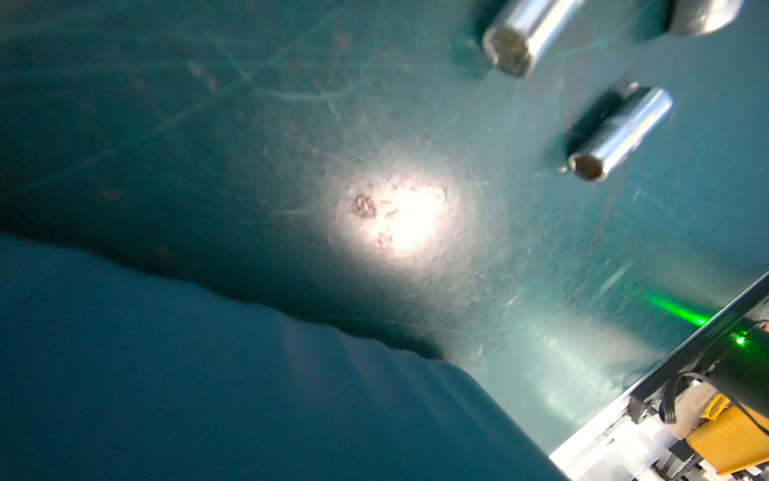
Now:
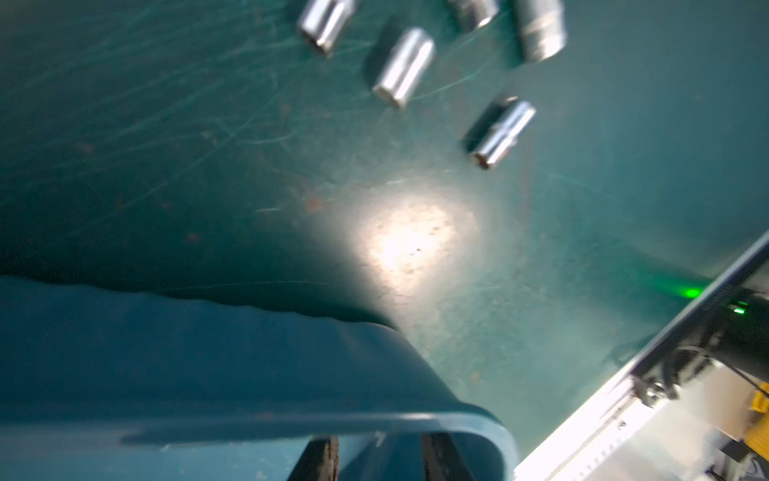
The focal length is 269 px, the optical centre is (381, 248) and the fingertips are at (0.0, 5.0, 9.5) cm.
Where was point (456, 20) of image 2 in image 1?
out of view
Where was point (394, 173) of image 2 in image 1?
[477, 171]
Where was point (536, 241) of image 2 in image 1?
[599, 268]
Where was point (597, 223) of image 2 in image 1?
[658, 249]
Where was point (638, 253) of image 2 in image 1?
[675, 281]
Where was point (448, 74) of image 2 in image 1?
[578, 32]
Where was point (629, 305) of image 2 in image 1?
[654, 333]
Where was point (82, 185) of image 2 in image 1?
out of view
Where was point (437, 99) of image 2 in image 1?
[555, 69]
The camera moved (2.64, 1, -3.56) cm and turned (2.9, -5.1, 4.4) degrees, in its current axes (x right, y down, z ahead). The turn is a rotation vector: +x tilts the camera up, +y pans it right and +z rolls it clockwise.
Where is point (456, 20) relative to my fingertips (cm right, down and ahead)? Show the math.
Match in image 1: out of view, so can't triangulate
Depth by eye: about 9.5 cm
Right of the camera: about 2.7 cm
Down from the camera: about -7.6 cm
Offset = (right, down, depth) - fingertips = (2.7, -7.6, 9.5) - (0.0, 5.0, 9.5) = (2.7, -12.6, 0.0) cm
Would the fingertips close on that exact spot? no
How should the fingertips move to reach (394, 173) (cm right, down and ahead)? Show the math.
Match in image 1: (477, 171)
Lens distortion: small
With the camera's turn undone = (477, 171) rotated by (-2.9, 5.1, -4.4) degrees = (497, 175)
Shift in x = 497 - 394 = 103 px
Pixels from centre = 497 - 381 = 116 px
Depth = (focal length * move right - pixels from centre * move ahead) / shift = (269 * 2.64 - 116 * (-3.56)) / 103 = (710.16 - (-412.96)) / 103 = 1123.12 / 103 = 10.9 cm
Right of the camera = (x - centre x) * depth / focal length = (394 - 381) * 10.9 / 269 = 0.5 cm
Down from the camera = (y - centre y) * depth / focal length = (173 - 248) * 10.9 / 269 = -3.0 cm
Offset = (right, down, depth) - fingertips = (0.5, -3.0, 10.9) - (0.0, 5.0, 9.5) = (0.5, -8.0, 1.4) cm
Would the fingertips close on that exact spot? no
